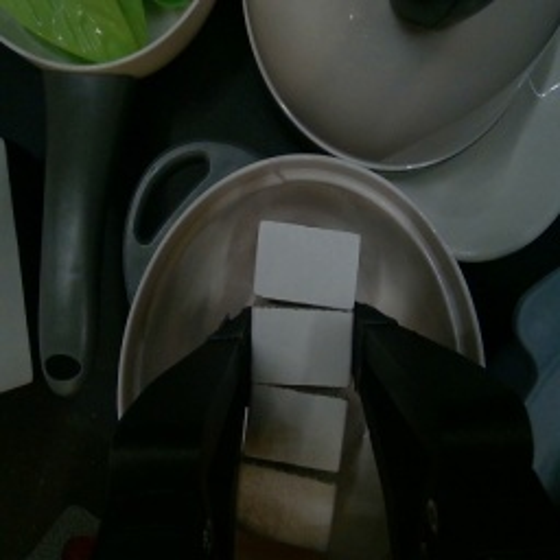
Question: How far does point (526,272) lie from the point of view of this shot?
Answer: ~16.1 cm

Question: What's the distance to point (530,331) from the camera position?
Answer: ~11.7 cm

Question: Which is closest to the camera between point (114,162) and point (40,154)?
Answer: point (114,162)

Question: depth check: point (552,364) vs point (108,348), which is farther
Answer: point (108,348)

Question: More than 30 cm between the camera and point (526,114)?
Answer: no

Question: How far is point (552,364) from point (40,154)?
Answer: ~22.2 cm

